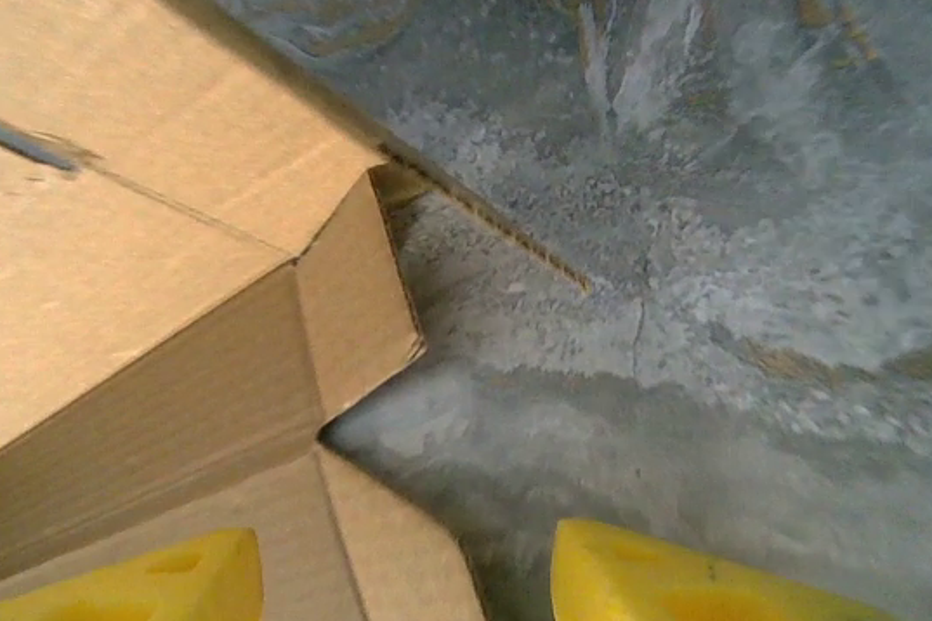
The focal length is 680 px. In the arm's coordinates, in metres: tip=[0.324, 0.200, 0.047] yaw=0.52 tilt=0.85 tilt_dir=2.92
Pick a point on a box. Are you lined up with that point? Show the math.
Box: pixel (98, 361)
Going straight down, the gripper lands at: (519, 519)
Gap right in the image ≈ -0.113 m
Gap up in the image ≈ 0.029 m
Image right, in the arm's axes = (cos(yaw), sin(yaw)) = (cos(0.52), sin(0.52)) = (0.868, 0.497)
Image up, in the arm's axes = (-sin(yaw), cos(yaw)) = (-0.497, 0.868)
Move = gap right · image right + gap up · image up = -0.113 · (0.868, 0.497) + 0.029 · (-0.497, 0.868) = (-0.112, -0.031) m
New position = tip + move = (0.324, 0.200) + (-0.112, -0.031) = (0.212, 0.169) m
Length of the move = √((-0.112)² + (-0.031)²) = 0.116 m
Lined up (within 0.02 m)? 0.116 ≥ 0.02, so no
